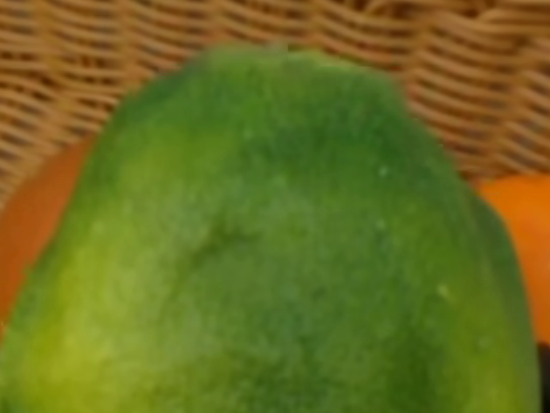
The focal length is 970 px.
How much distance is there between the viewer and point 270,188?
8.4cm

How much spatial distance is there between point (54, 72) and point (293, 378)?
0.730 feet

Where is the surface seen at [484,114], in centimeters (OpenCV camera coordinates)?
(5.6, -2.5, 26.5)

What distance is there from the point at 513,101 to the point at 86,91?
122 millimetres

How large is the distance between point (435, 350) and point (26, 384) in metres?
0.04

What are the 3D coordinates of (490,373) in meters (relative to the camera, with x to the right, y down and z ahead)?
(0.019, 0.015, 0.089)

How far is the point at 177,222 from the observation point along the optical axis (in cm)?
8.3

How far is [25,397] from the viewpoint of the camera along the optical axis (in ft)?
0.28

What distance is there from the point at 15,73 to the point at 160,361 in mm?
225

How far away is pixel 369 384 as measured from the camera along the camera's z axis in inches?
3.21

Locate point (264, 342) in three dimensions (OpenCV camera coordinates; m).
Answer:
(-0.001, 0.011, 0.081)

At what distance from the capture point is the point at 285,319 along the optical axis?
8.1 centimetres

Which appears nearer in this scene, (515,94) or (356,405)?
(356,405)

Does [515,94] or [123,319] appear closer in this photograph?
[123,319]

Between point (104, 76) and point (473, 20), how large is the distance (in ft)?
0.36

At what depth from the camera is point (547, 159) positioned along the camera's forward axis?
0.28 meters

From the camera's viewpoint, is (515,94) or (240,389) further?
(515,94)

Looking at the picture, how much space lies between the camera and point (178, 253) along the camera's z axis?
0.08 m

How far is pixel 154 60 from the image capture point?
0.931 ft

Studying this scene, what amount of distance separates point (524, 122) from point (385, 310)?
0.20 m

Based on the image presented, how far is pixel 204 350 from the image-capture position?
0.08 m
